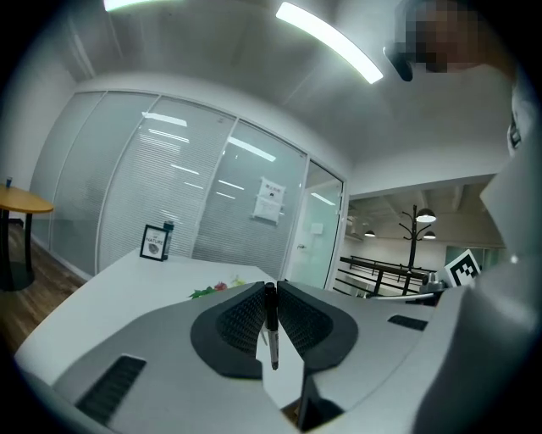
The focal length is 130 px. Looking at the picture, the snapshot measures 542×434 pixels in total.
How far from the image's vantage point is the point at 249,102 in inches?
57.01

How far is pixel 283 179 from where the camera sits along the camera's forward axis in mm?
1603

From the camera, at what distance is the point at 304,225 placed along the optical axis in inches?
94.93

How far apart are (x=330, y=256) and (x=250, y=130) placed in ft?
7.317

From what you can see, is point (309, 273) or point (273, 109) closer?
point (273, 109)

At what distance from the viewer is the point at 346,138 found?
6.986ft

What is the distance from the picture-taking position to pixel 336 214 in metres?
2.107

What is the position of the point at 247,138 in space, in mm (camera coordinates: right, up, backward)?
(-295, 988, -1421)

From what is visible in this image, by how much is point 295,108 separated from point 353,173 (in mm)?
1635

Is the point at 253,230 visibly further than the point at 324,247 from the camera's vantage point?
No

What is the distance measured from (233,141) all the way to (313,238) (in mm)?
1987

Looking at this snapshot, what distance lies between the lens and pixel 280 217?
5.134ft

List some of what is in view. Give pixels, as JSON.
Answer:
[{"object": "thin black marker", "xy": [270, 326]}]

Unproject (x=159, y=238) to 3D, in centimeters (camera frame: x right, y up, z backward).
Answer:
(-69.1, -12.7, -63.6)

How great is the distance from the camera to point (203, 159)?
3.923 ft

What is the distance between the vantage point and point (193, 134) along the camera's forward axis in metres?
1.143

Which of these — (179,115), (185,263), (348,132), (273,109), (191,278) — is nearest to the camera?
(191,278)

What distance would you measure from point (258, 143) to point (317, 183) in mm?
1141
